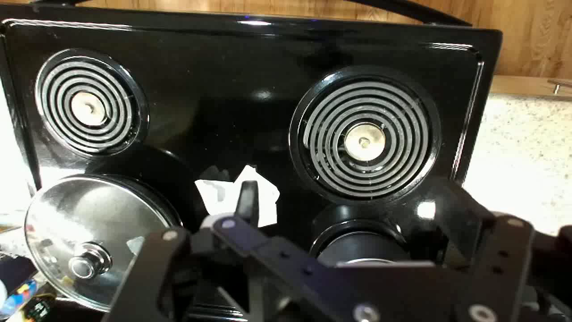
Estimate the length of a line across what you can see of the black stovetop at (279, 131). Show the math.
Actual size ~ 74.6 cm
Edges: (13, 118), (474, 142)
Apparent size = sqrt((474 - 13)**2 + (142 - 118)**2) = 462 px
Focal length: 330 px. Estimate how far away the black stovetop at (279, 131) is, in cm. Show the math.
Depth = focal length * actual size / apparent size = 330 * 74.6 / 462 = 53.3 cm
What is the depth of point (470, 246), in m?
0.13
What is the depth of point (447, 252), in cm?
57.7
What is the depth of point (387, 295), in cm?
8.5
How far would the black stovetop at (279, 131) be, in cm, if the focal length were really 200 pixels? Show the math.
Depth = focal length * actual size / apparent size = 200 * 74.6 / 462 = 32.3 cm
